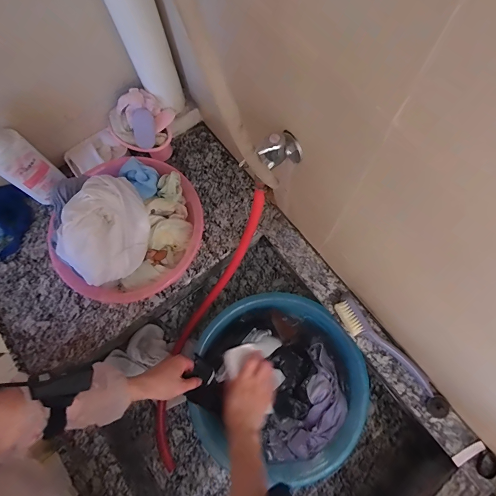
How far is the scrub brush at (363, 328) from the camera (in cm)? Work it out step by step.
Opposite edges: (339, 302), (429, 397)
Physical size parallel to the image plane ≈ 24.0 cm
Apparent size = √((429 − 339)² + (397 − 302)²) = 131 px
Focal length ≈ 320 px
Distance = focal length × physical size / apparent size = 320 × 24.0 / 131 = 58.6 cm
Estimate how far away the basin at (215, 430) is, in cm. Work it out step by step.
Opposite edges: (273, 292), (273, 485)
Physical size parallel to the image plane ≈ 40.7 cm
Apparent size = 485 − 292 = 193 px
Distance = focal length × physical size / apparent size = 320 × 40.7 / 193 = 67.5 cm
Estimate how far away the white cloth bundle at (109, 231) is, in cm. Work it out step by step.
Opposite edges: (102, 174), (101, 286)
Physical size parallel to the image plane ≈ 18.4 cm
Apparent size = √((102 − 101)² + (286 − 174)²) = 112 px
Distance = focal length × physical size / apparent size = 320 × 18.4 / 112 = 52.6 cm
